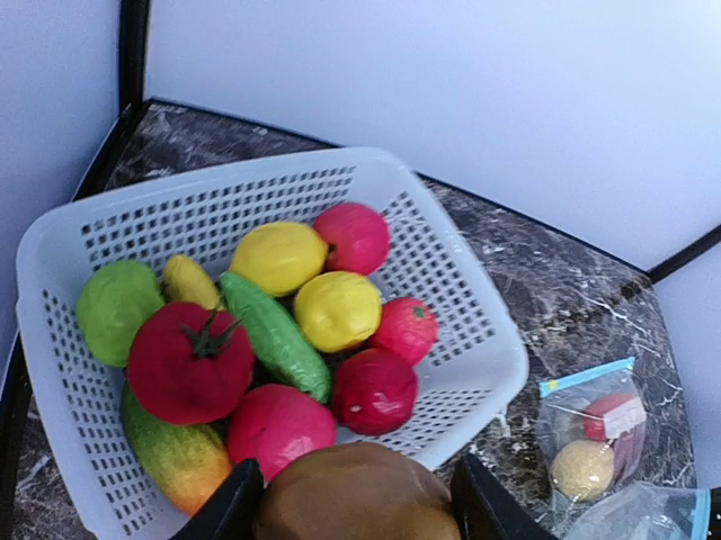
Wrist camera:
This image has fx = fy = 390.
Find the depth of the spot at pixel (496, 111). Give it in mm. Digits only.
482
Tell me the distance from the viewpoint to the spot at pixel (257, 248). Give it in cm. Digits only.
31.6
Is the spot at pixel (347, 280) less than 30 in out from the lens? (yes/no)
Yes
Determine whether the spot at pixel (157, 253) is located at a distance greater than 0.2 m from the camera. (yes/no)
Yes
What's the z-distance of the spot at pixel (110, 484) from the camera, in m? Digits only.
0.171
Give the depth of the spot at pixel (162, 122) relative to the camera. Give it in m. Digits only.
0.418
